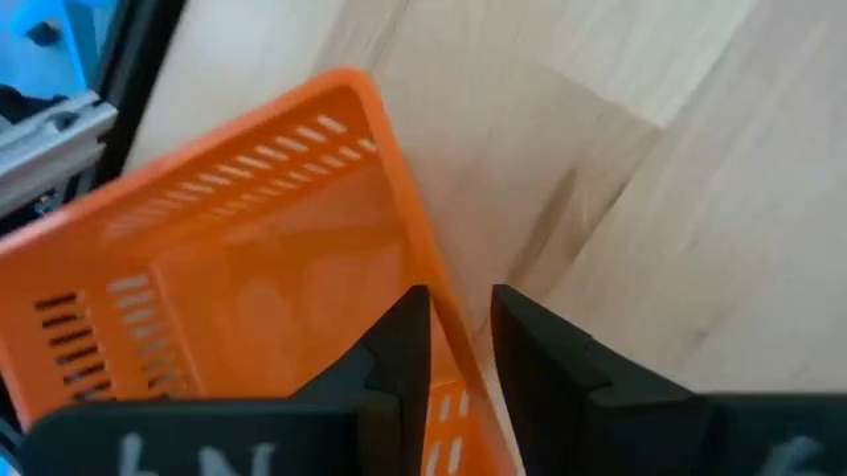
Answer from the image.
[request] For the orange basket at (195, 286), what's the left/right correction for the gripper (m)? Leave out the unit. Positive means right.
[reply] -0.111
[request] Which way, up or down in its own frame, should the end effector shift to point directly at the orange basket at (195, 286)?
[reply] down
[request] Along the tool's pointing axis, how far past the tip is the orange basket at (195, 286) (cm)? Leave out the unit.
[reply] 7.2
